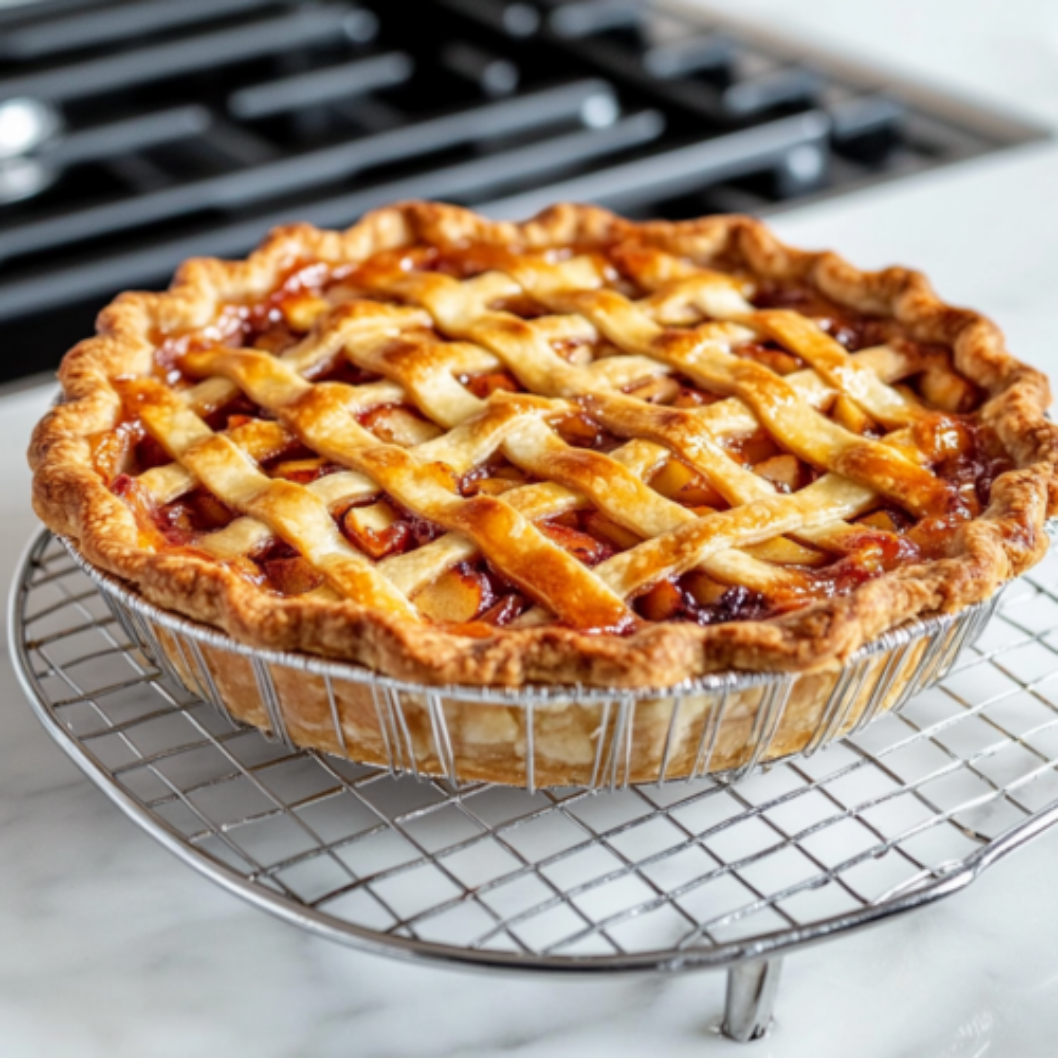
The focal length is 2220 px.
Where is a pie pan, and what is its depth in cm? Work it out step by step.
Location: (542, 709)
Opposite edges: (123, 627), (929, 684)
Size in the image = sqrt((929 - 123)**2 + (684 - 627)**2) = 808 px
Real size ~ 19.9 cm
Distance from the camera = focal length * real size / size in the image = 2220 * 19.9 / 808 = 54.7 cm
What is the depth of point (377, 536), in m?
0.588
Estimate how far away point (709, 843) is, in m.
0.562
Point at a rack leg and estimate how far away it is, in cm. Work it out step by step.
Location: (750, 999)
Opposite edges: (737, 1042), (764, 959)
Size in the image = sqrt((764 - 737)**2 + (1042 - 959)**2) = 87 px
Real size ~ 2.0 cm
Distance from the camera = focal length * real size / size in the image = 2220 * 2.0 / 87 = 51.0 cm
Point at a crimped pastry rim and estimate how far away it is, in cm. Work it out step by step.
Location: (494, 695)
Opposite edges: (75, 561), (970, 618)
Size in the image = sqrt((970 - 75)**2 + (618 - 561)**2) = 897 px
Real size ~ 21.1 cm
Distance from the camera = focal length * real size / size in the image = 2220 * 21.1 / 897 = 52.2 cm
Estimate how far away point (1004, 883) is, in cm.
55.4
